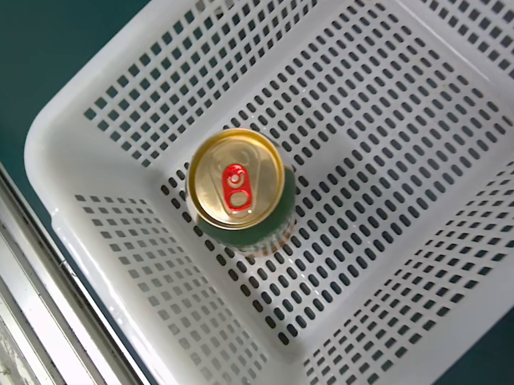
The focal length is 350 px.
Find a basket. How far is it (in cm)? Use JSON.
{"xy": [471, 66], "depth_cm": 31.0}
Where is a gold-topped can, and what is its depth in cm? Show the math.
Location: (239, 183)
Edge pixels: (187, 192), (295, 192)
Size in pixels = 295 - 187 = 108 px
Real size ~ 6.1 cm
Distance = focal length * real size / size in pixels = 350 * 6.1 / 108 = 19.8 cm
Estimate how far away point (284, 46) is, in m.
0.316
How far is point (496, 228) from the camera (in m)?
0.225
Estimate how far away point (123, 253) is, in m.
0.230
